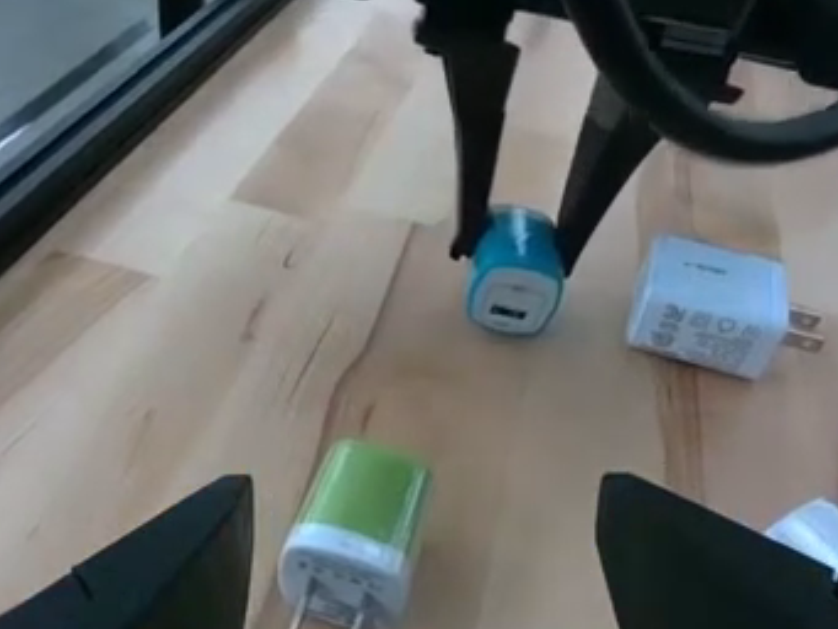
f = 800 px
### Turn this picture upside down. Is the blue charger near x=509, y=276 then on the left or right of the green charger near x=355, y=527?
left

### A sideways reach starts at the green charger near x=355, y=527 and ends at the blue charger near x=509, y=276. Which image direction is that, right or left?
right

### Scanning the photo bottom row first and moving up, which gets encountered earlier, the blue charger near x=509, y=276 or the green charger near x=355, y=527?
the green charger

